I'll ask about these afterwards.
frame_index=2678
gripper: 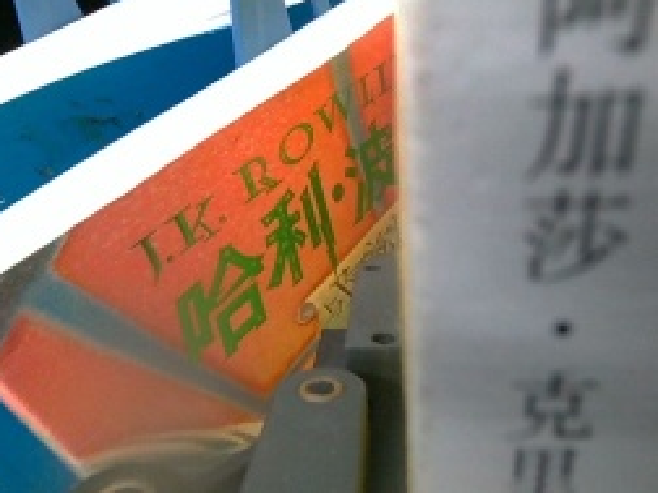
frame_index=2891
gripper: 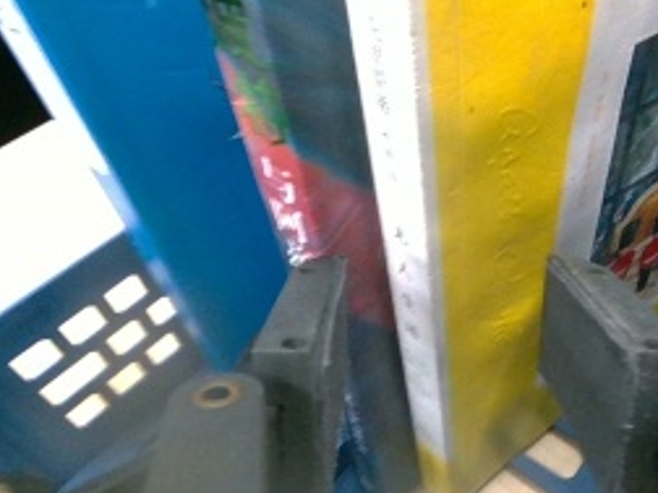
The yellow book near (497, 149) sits 10.3 centimetres from the camera.
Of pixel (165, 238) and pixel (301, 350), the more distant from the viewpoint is pixel (165, 238).
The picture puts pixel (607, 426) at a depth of 7.5 centimetres.
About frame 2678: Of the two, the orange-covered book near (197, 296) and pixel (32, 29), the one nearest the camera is the orange-covered book near (197, 296).
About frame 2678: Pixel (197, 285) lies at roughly 12.3 centimetres from the camera.
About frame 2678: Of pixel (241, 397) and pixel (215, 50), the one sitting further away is pixel (215, 50).
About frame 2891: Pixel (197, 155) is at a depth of 16.5 centimetres.
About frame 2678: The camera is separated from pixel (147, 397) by 12.2 centimetres.
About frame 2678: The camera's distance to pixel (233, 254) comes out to 12.8 centimetres.
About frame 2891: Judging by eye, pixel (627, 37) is 10.3 centimetres from the camera.
